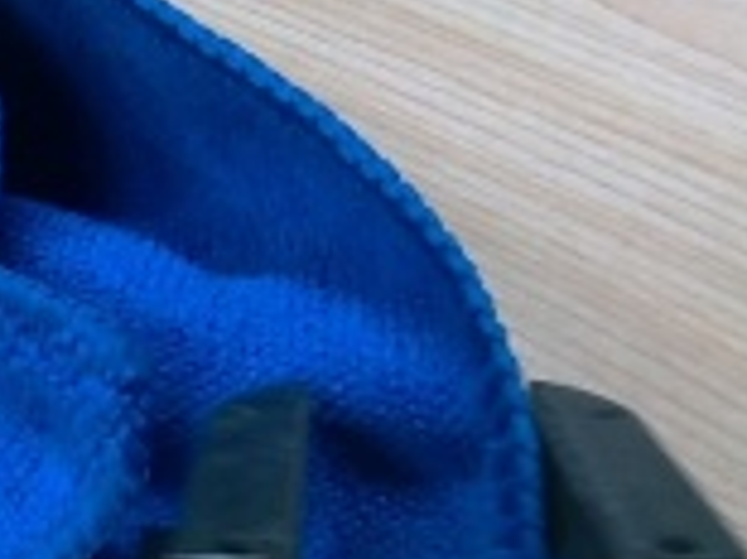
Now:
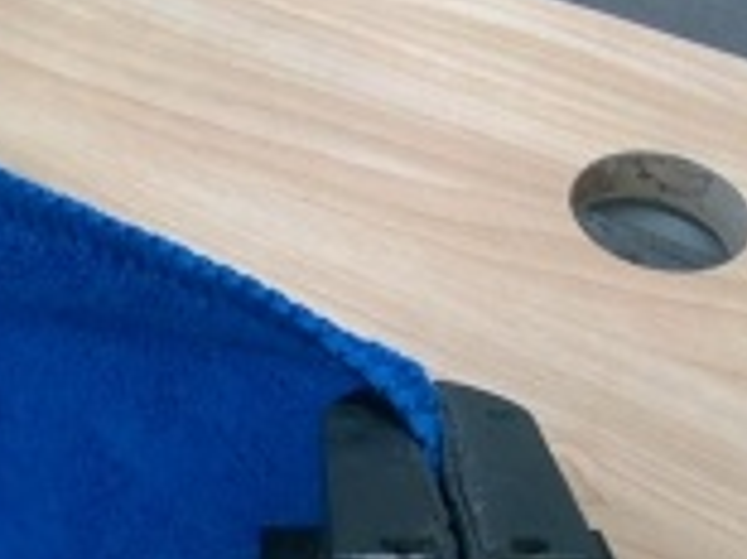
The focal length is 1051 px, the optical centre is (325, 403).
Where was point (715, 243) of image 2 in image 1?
out of view
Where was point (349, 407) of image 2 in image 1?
on the gripper
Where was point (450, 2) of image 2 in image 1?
out of view
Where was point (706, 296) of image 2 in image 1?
out of view
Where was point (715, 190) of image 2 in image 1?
out of view
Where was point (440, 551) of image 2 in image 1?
on the gripper
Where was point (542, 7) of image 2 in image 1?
out of view
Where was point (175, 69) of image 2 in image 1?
out of view
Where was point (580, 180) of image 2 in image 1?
out of view
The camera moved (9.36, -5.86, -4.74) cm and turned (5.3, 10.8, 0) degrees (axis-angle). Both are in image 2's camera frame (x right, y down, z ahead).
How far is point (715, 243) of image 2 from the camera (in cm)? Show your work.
Same point in image 1: out of view, so can't triangulate
Estimated depth ≈ 28.2 cm
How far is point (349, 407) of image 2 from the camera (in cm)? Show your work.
Same point in image 1: it moves with the camera, so can't triangulate
Estimated depth ≈ 11.6 cm
